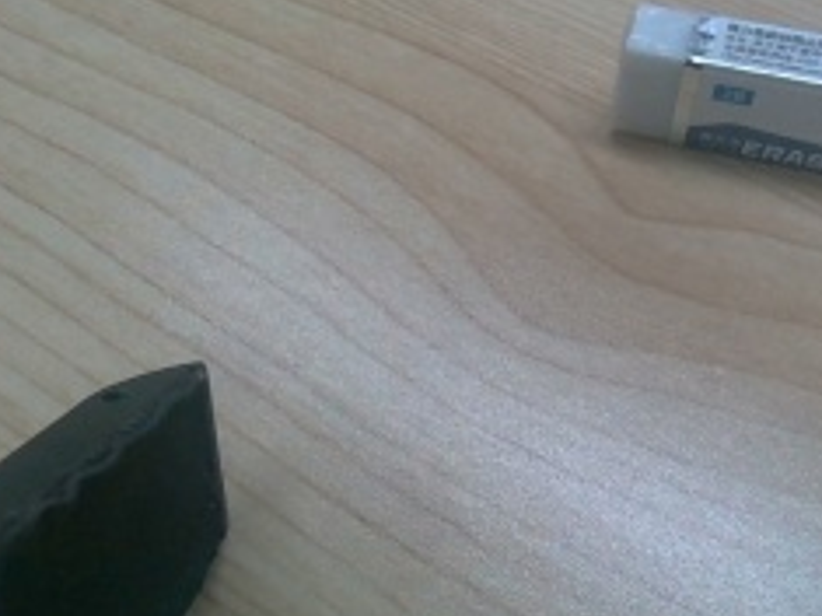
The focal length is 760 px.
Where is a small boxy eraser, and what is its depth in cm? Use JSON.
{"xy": [739, 89], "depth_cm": 10.9}
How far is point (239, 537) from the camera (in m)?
0.10
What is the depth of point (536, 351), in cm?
10.7
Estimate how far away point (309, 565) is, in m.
0.09
